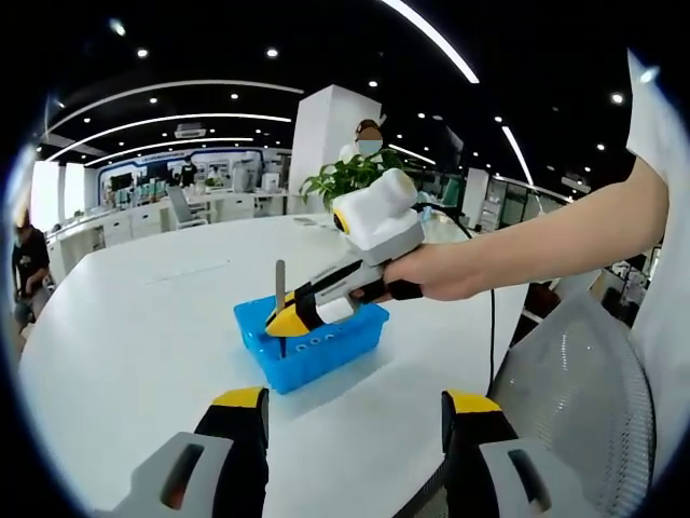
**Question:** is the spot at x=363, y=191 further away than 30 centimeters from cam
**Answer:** no

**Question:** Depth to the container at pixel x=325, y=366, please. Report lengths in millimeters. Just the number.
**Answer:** 241

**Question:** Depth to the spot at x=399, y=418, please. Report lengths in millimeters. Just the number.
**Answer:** 204

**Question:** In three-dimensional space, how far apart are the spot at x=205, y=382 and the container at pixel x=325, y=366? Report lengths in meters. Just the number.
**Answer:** 0.146

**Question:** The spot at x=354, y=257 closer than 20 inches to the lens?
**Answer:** yes

